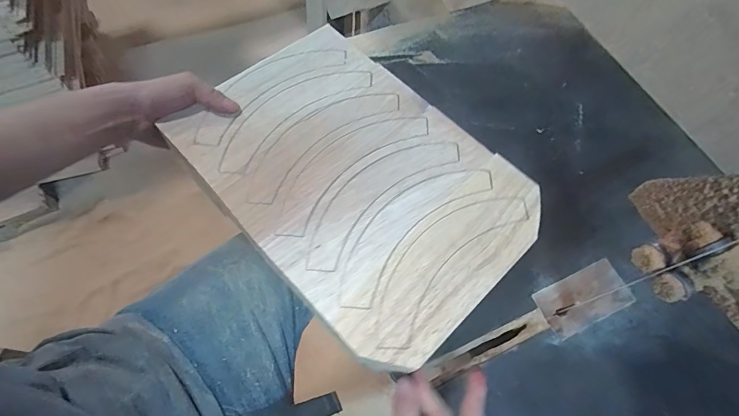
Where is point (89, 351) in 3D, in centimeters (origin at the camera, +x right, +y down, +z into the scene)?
(-25.4, 13.0, 35.5)

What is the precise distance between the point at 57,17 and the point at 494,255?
1271 millimetres

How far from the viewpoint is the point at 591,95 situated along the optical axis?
594 mm

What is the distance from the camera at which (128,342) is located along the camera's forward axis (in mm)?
368

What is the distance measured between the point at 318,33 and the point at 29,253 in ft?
4.438

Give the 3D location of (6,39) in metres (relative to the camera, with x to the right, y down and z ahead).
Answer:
(-0.848, -0.392, 0.910)

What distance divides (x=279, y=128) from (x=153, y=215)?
1.074 m

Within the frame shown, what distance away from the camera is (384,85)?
1.481ft

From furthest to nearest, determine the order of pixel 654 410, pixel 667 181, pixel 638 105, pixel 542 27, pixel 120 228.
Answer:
pixel 120 228 > pixel 542 27 > pixel 638 105 > pixel 654 410 > pixel 667 181

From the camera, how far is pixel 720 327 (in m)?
0.450

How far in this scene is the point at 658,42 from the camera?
31.98 inches

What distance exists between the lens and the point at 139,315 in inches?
15.69

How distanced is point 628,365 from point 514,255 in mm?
195

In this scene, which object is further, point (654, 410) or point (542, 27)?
point (542, 27)

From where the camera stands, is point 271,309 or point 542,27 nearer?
point 271,309

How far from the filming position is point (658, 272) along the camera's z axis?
308 mm

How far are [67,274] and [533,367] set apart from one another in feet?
4.709

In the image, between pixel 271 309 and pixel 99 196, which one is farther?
pixel 99 196

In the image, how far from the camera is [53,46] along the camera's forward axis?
1032mm

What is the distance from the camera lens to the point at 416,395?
345mm

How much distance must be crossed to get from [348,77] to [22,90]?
105.0 centimetres

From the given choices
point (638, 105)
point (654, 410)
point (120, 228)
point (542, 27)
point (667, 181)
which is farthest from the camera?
point (120, 228)

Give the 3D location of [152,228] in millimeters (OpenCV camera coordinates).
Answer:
(-717, 69, 1291)
